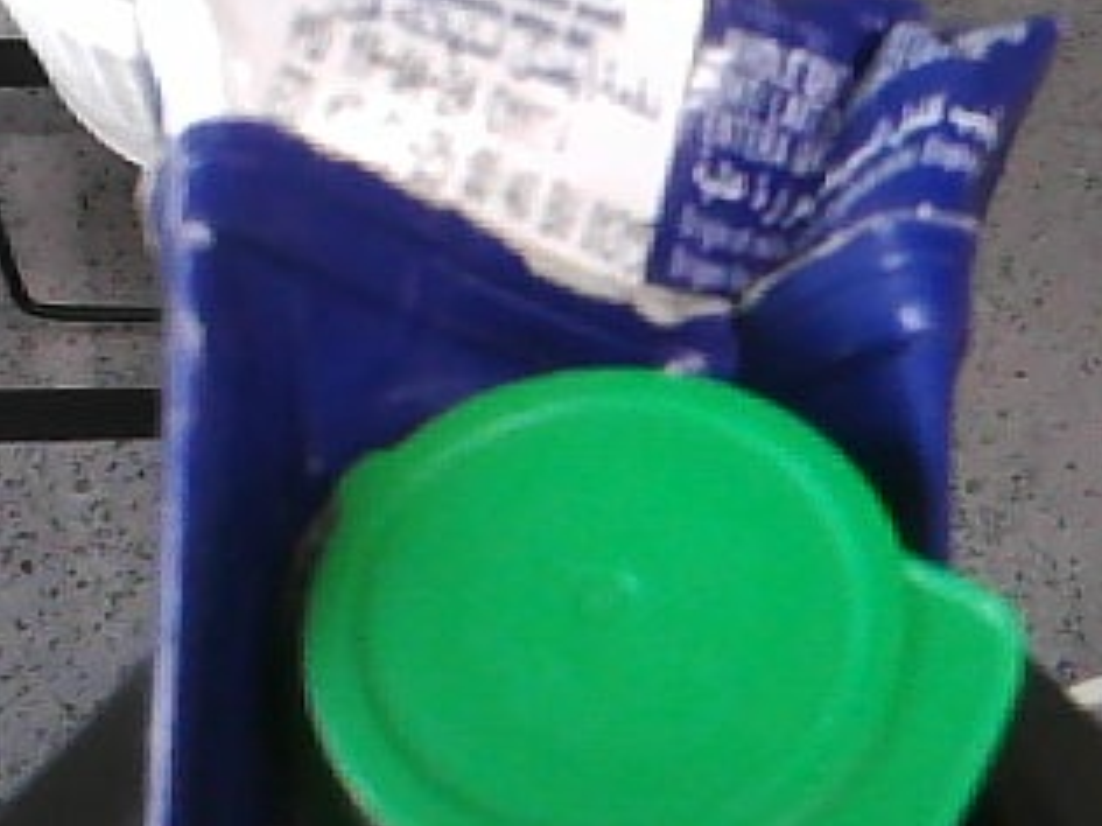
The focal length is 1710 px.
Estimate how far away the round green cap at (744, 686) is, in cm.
7.9
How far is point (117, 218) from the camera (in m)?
0.400
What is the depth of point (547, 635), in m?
0.079
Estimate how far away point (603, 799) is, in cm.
7.6
